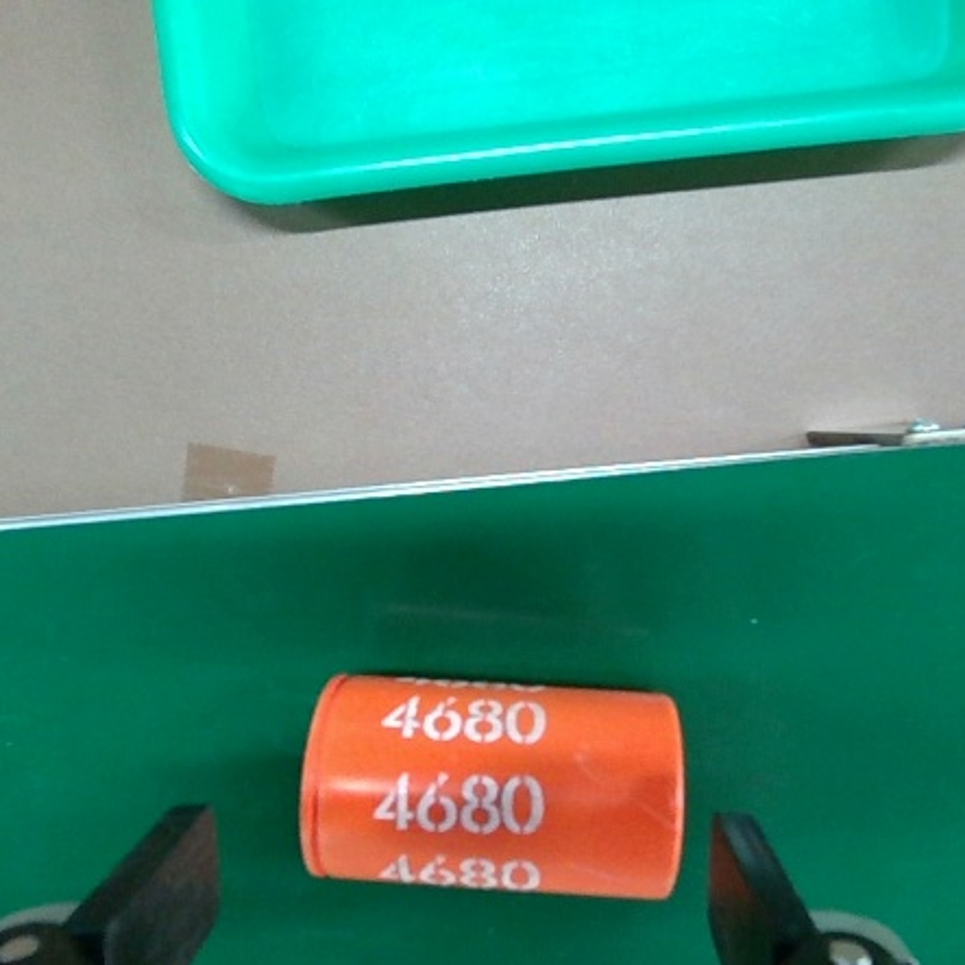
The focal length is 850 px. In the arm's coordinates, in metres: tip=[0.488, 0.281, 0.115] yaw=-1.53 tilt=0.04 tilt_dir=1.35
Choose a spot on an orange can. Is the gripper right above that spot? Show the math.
Orange can: at (441, 783)
Going straight down, the gripper lands at: (475, 810)
Error right in the image ≈ -0.007 m
Error up in the image ≈ 0.005 m
Image right, in the arm's axes = (cos(yaw), sin(yaw)) = (cos(-1.53), sin(-1.53)) = (0.041, -0.999)
Image up, in the arm's axes = (-sin(yaw), cos(yaw)) = (0.999, 0.041)
Move = error right * image right + error up * image up = -0.007 * (0.041, -0.999) + 0.005 * (0.999, 0.041) = (0.005, 0.007) m
Goal = tip + move = (0.488, 0.281) + (0.005, 0.007) = (0.493, 0.288) m
Distance to move = sqrt(0.005^2 + 0.007^2) = 0.009 m
Lined up (within 0.02 m)? 0.009 < 0.02, so yes
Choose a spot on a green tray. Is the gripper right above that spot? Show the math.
Green tray: at (299, 99)
Going straight down, the gripper lands at: (475, 810)
Error right in the image ≈ -0.061 m
Error up in the image ≈ 0.183 m
Image right, in the arm's axes = (cos(yaw), sin(yaw)) = (cos(-1.53), sin(-1.53)) = (0.041, -0.999)
Image up, in the arm's axes = (-sin(yaw), cos(yaw)) = (0.999, 0.041)
Move = error right * image right + error up * image up = -0.061 * (0.041, -0.999) + 0.183 * (0.999, 0.041) = (0.180, 0.068) m
Goal = tip + move = (0.488, 0.281) + (0.180, 0.068) = (0.668, 0.349) m
Distance to move = sqrt(0.180^2 + 0.068^2) = 0.192 m
Lined up (within 0.02 m)? 0.192 >= 0.02, so no
